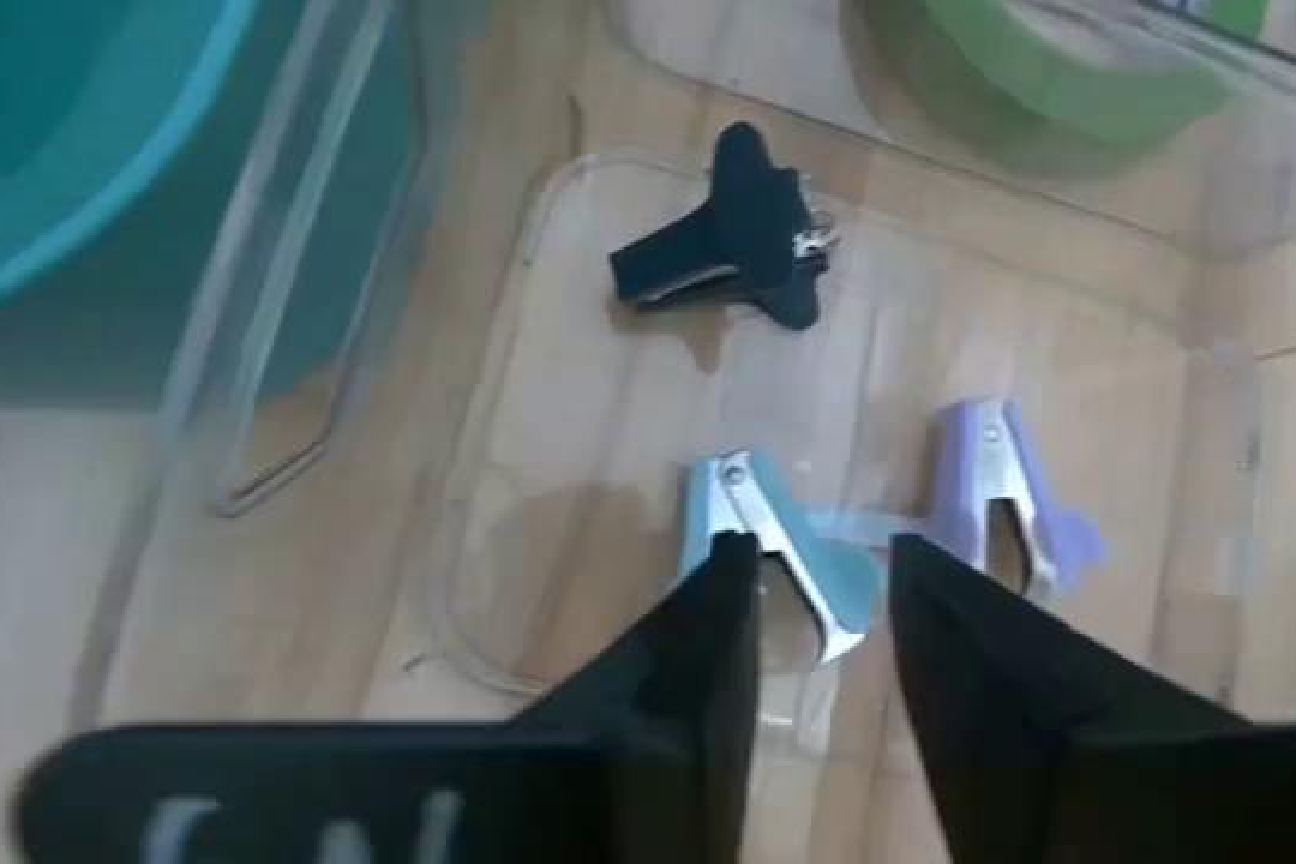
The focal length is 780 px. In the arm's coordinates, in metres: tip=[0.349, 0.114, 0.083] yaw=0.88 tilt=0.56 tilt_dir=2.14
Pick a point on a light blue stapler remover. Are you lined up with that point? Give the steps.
Light blue stapler remover: at (740, 500)
Where the gripper would land: (733, 580)
Gap right in the image ≈ -0.001 m
Gap up in the image ≈ 0.019 m
Image right, in the arm's axes = (cos(yaw), sin(yaw)) = (cos(0.88), sin(0.88)) = (0.637, 0.771)
Image up, in the arm's axes = (-sin(yaw), cos(yaw)) = (-0.771, 0.637)
Move = gap right × image right + gap up × image up = -0.001 × (0.637, 0.771) + 0.019 × (-0.771, 0.637) = (-0.015, 0.011) m
New position = tip + move = (0.349, 0.114) + (-0.015, 0.011) = (0.334, 0.125) m
Length of the move = √((-0.015)² + 0.011²) = 0.019 m
Lined up (within 0.02 m)? 0.019 < 0.02, so yes
